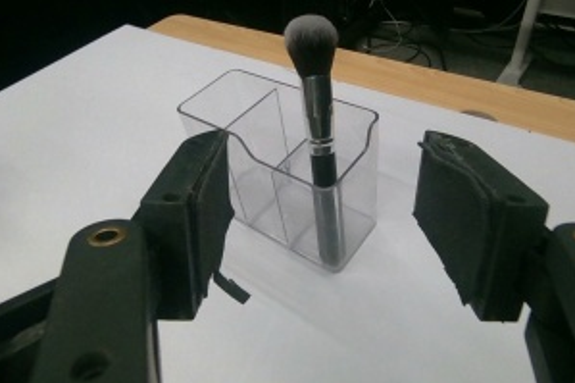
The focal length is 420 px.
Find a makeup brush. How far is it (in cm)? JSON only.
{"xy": [310, 33], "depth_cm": 24.8}
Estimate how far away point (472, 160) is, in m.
0.09
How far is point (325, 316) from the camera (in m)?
0.27
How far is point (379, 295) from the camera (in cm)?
27.6
